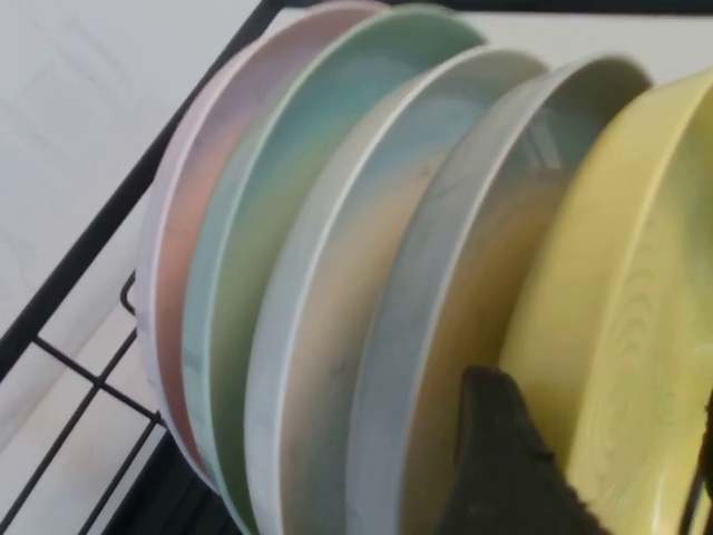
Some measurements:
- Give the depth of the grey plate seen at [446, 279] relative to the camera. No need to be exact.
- About 4 in from the camera.
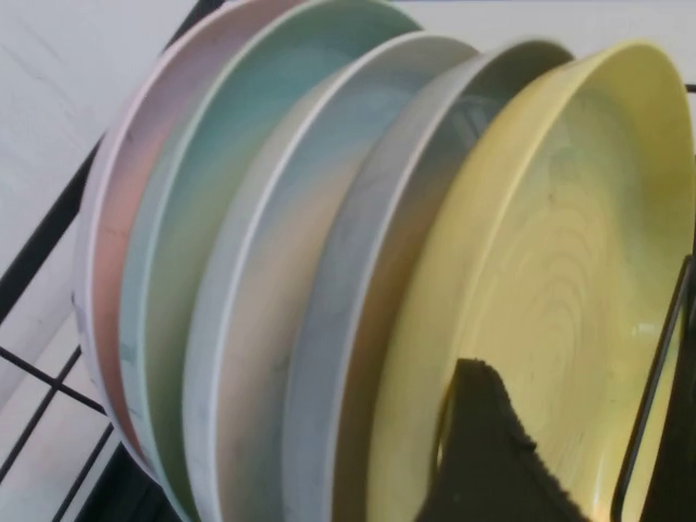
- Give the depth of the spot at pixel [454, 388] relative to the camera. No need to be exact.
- About 4 in from the camera.
